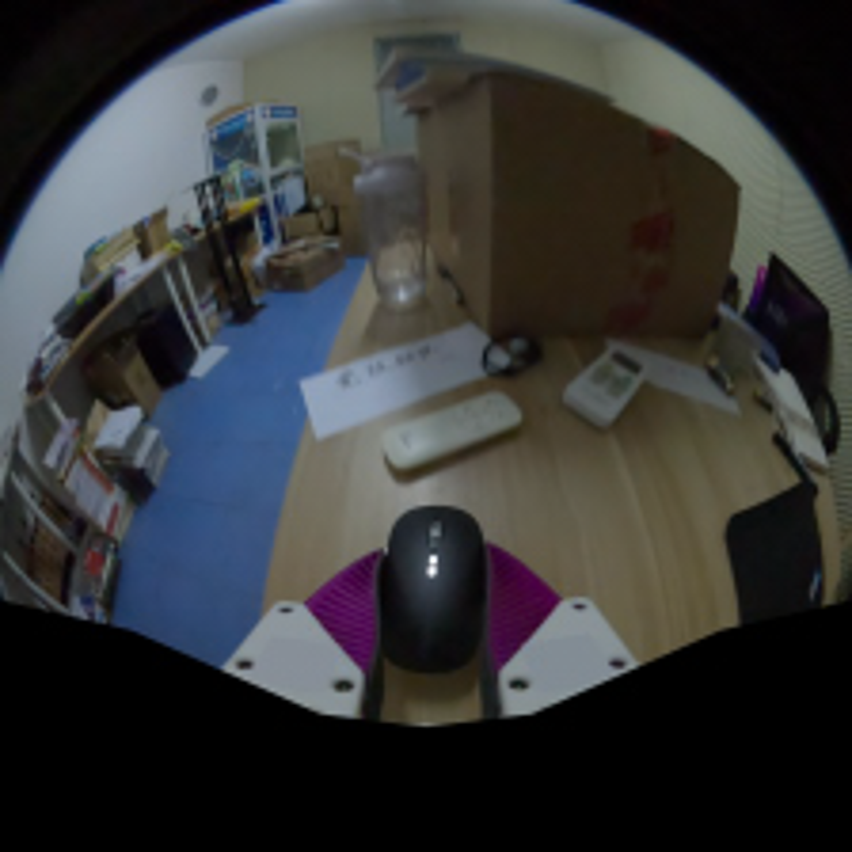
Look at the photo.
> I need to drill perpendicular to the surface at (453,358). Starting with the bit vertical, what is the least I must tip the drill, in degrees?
1
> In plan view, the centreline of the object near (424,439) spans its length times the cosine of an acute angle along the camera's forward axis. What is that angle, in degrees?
70
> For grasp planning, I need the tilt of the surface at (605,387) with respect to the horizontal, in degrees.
2
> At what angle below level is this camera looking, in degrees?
48
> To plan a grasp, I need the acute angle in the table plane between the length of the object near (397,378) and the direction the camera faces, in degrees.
66
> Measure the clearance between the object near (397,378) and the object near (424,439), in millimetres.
35
